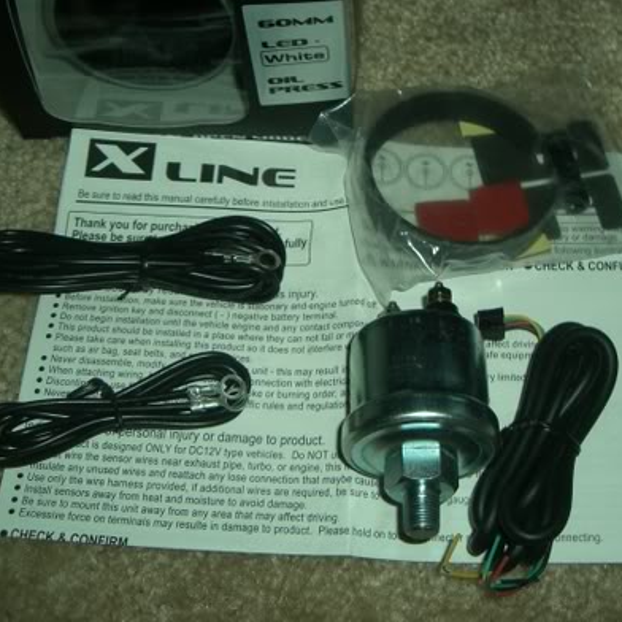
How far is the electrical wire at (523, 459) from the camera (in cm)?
33.7
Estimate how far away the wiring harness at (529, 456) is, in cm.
33.7
